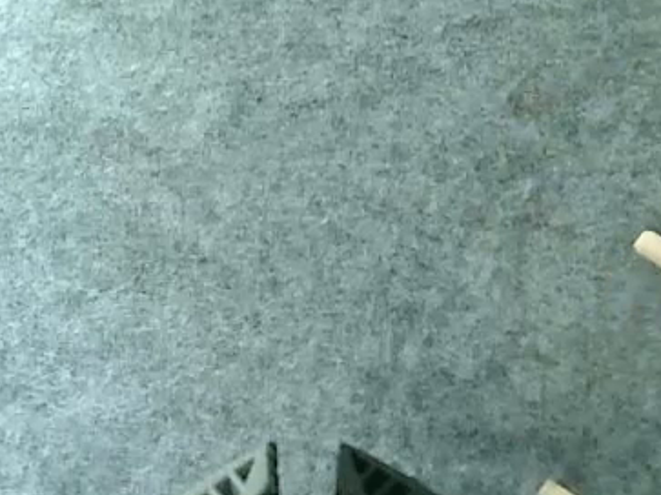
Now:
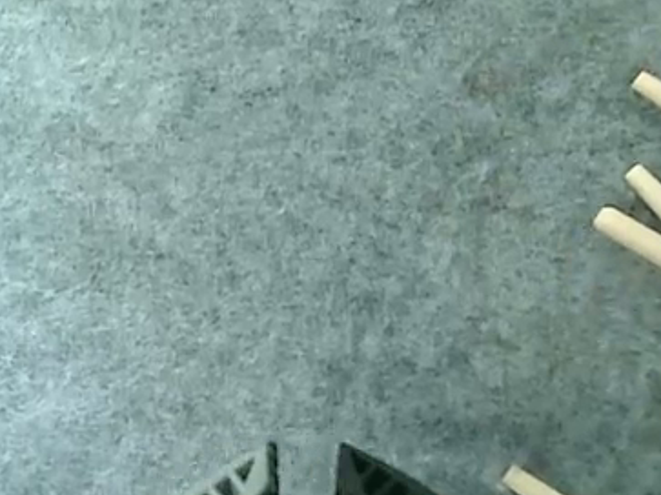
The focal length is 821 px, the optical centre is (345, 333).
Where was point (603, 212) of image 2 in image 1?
[643, 234]
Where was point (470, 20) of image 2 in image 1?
[516, 41]
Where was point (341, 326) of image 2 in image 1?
[381, 335]
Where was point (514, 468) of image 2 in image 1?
[549, 482]
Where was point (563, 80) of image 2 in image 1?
[606, 103]
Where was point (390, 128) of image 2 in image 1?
[434, 143]
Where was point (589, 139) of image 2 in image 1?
[631, 160]
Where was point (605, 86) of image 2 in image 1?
[648, 109]
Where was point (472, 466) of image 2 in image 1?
[508, 478]
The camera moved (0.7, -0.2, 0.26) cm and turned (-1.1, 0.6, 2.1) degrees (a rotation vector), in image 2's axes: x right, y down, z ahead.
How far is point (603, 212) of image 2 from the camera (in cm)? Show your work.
In image 1: (643, 234)
Lens distortion: small
Without the rotation = (643, 234) rotated by (1.1, -0.6, -2.1) degrees = (630, 208)
Shift in x = 630 - 603 = 27 px
Pixels from centre = 630 - 345 = 285 px
Depth = (focal length * move right - pixels from centre * move ahead) / shift = (821 * 0.7 - 285 * 0.26) / 27 = (574.7 - 74.1) / 27 = 500.6 / 27 = 18.5 cm
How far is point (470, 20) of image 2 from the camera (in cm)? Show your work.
In image 1: (516, 41)
Lens distortion: small
Without the rotation = (516, 41) rotated by (1.1, -0.6, -2.1) degrees = (497, 18)
Shift in x = 497 - 470 = 27 px
Pixels from centre = 497 - 345 = 152 px
Depth = (focal length * move right - pixels from centre * move ahead) / shift = (821 * 0.7 - 152 * 0.26) / 27 = (574.7 - 39.52) / 27 = 535.18 / 27 = 19.8 cm
